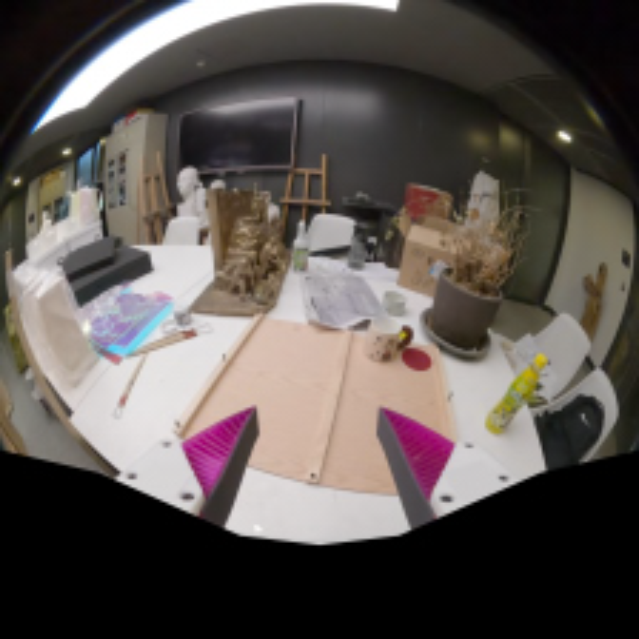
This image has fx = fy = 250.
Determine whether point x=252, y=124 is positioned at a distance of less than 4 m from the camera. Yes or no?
Yes
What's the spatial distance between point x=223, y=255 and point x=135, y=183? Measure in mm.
Straight line: 2424 mm.
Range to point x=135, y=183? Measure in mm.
The camera is 1888 mm from point x=135, y=183.
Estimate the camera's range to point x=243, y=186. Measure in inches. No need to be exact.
That's 97 in.
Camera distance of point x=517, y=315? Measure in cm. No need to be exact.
Estimated at 260 cm.
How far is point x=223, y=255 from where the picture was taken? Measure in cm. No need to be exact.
Close to 83 cm.
